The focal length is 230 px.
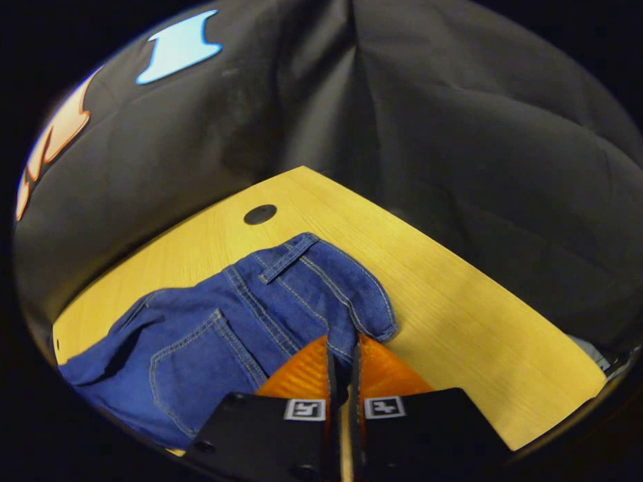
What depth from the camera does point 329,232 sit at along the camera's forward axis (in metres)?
0.30

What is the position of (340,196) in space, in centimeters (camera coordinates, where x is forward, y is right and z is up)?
(36.8, 3.2, 8.7)

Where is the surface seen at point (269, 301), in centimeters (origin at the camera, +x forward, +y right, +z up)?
(20.5, -5.3, -6.7)

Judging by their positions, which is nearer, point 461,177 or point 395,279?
point 395,279

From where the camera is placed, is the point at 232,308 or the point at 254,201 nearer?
the point at 232,308

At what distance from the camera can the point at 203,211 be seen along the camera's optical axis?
40.6cm

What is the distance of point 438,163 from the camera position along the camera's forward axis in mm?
448

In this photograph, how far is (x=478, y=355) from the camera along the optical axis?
0.437 feet

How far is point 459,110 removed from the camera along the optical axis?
319 mm

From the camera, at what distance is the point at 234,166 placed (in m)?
0.39

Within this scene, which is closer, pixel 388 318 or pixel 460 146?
pixel 388 318

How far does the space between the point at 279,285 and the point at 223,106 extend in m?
0.37

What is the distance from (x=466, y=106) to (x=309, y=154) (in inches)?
15.42

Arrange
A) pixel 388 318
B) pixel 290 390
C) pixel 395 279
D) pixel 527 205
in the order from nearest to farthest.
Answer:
pixel 290 390 → pixel 388 318 → pixel 395 279 → pixel 527 205

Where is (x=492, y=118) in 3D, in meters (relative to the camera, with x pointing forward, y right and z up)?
(0.280, 0.344, 0.298)

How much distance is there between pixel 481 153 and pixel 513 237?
0.24 metres

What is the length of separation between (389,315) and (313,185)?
0.32 metres

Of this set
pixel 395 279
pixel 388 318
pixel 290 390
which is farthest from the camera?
pixel 395 279

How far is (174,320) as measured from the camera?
20.0 cm

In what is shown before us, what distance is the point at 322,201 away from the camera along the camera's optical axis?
0.36 metres

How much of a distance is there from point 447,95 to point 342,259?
45.3 centimetres

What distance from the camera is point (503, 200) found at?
1.206ft

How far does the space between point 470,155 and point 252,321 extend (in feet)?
1.77
